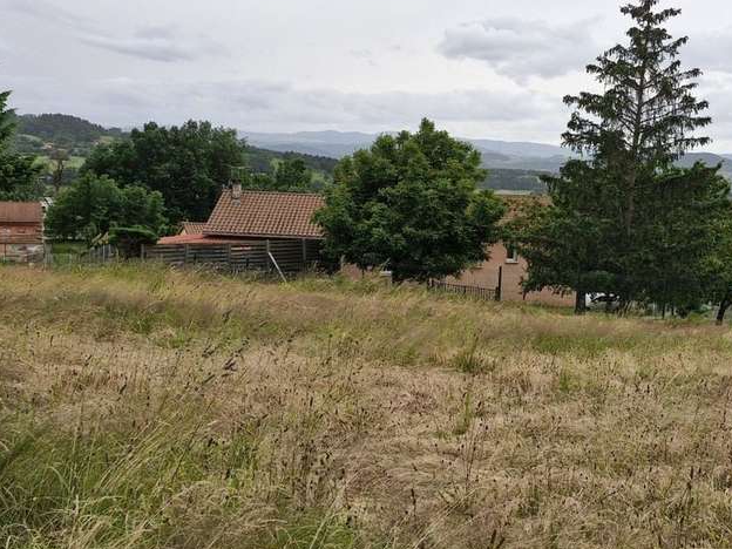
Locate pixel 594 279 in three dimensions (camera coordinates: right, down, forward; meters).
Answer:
(7.48, 0.18, 22.57)

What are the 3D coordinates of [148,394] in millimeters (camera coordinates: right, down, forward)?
(-1162, 653, 4062)

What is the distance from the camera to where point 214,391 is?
4710mm

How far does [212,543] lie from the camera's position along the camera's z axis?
95.5 inches

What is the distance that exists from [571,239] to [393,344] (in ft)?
55.4

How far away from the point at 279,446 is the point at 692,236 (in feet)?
69.8

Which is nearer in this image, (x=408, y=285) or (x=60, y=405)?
(x=60, y=405)

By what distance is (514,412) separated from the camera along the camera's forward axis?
16.7 feet

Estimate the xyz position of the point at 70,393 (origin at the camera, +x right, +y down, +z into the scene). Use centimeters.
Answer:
(-168, 69, 439)

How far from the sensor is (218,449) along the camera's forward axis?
347cm

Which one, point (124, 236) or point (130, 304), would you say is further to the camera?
point (124, 236)

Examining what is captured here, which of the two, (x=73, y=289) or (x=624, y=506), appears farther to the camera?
(x=73, y=289)

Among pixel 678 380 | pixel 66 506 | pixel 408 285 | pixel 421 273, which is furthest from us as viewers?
pixel 421 273

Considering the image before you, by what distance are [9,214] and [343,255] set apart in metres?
58.8

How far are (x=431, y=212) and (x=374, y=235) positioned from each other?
90.6 inches

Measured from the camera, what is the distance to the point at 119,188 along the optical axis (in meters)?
72.7

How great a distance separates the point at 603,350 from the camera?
315 inches

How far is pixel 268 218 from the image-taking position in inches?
1476

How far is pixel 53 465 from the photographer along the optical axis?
302 cm

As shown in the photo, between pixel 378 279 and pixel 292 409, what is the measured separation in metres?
9.68

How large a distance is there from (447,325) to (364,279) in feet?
18.1

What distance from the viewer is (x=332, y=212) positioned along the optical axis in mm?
27772

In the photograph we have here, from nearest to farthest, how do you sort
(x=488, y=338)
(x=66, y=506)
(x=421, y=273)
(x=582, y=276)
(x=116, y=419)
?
(x=66, y=506)
(x=116, y=419)
(x=488, y=338)
(x=582, y=276)
(x=421, y=273)
